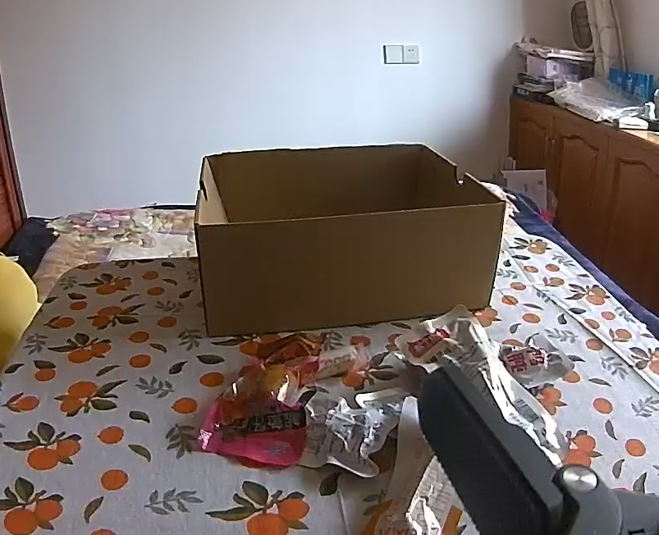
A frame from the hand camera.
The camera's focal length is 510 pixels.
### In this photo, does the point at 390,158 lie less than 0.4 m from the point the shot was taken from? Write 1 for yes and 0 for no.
0

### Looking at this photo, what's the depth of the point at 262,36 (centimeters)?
199.1 cm

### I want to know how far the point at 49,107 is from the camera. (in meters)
1.927 m

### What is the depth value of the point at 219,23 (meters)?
1.931 m

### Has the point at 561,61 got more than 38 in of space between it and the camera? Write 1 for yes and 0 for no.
1

